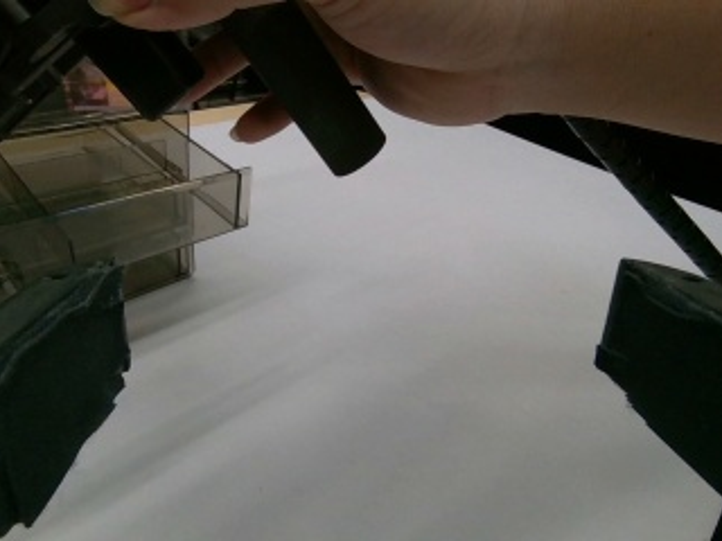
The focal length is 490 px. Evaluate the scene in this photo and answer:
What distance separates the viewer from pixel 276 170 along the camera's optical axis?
1.464 ft

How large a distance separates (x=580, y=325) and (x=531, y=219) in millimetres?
143

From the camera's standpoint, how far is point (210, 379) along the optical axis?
23.8 cm

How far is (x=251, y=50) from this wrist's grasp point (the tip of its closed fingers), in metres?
0.094

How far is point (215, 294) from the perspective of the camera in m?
0.292

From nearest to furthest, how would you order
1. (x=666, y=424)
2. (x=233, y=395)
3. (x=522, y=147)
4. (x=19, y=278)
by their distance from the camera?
(x=666, y=424) < (x=19, y=278) < (x=233, y=395) < (x=522, y=147)

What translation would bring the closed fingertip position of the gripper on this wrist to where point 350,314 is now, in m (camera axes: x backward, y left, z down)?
(-0.185, 0.010, 0.025)

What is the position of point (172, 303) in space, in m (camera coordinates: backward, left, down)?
(-0.279, 0.110, 0.019)

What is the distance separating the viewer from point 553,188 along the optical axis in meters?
0.514

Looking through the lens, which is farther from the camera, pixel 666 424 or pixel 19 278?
pixel 19 278

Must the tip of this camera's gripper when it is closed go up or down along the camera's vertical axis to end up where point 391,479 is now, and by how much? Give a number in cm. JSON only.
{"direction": "down", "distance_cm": 8.8}

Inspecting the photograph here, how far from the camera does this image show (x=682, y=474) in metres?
0.240

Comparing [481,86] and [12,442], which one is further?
[481,86]

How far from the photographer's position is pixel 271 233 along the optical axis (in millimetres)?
357

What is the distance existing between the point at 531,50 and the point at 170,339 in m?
0.213

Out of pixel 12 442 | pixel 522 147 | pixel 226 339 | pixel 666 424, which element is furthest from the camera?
pixel 522 147

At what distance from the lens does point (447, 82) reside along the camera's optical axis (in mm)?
165

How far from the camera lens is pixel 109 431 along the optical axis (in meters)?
0.205

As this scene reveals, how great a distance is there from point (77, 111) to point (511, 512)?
1.072 feet

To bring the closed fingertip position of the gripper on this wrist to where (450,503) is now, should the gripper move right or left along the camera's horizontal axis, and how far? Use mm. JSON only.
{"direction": "right", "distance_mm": 34}

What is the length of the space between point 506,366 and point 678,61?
174 millimetres

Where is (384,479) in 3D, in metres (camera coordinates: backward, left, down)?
(-0.211, -0.010, 0.090)

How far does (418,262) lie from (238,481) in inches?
8.06

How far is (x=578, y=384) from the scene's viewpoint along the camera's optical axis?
27.9 cm

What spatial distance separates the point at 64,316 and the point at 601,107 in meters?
0.173

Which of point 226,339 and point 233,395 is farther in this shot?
point 226,339

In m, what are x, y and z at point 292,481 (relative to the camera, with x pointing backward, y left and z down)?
(-0.203, 0.029, 0.088)
